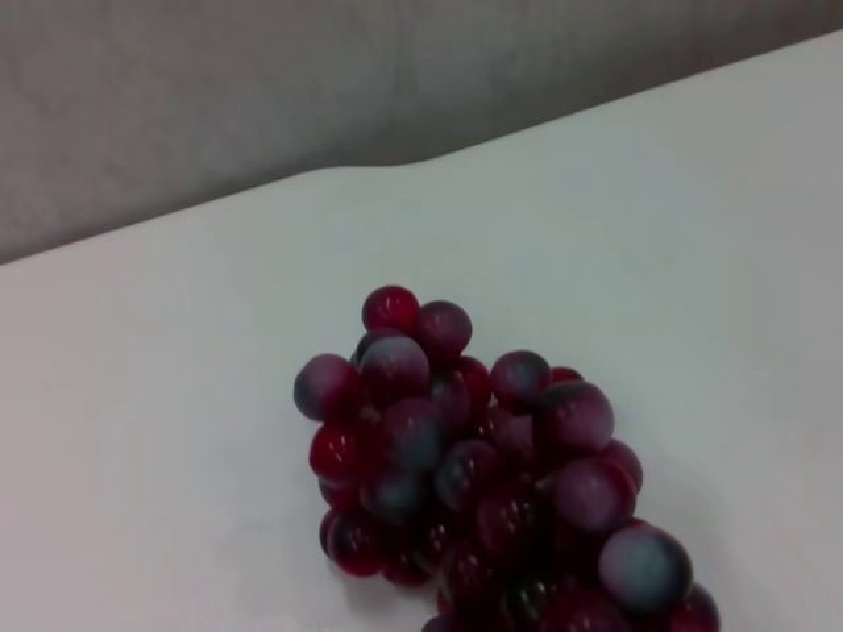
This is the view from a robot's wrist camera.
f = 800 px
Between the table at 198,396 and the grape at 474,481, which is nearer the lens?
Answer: the grape
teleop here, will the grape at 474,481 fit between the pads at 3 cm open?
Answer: yep
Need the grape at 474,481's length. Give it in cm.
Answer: 2 cm
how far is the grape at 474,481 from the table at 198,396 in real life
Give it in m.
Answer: 0.14 m
